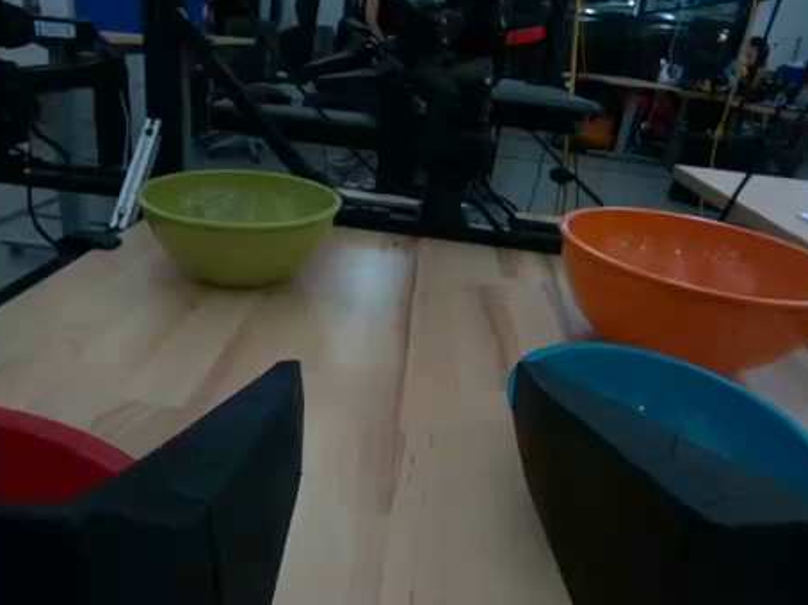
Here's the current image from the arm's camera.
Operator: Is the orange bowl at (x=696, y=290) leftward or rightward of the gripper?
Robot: right
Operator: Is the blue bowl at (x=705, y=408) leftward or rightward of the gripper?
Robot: right
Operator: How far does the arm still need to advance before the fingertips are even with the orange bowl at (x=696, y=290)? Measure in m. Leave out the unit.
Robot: 0.248
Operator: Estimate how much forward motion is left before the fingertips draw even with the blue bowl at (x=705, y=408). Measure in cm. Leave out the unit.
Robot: 19.3
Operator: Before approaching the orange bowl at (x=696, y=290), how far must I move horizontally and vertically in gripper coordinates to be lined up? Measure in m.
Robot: right 0.208, down 0.075
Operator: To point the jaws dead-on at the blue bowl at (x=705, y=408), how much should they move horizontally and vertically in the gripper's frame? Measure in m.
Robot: right 0.193, down 0.126
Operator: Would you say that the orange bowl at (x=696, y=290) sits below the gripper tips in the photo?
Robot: no
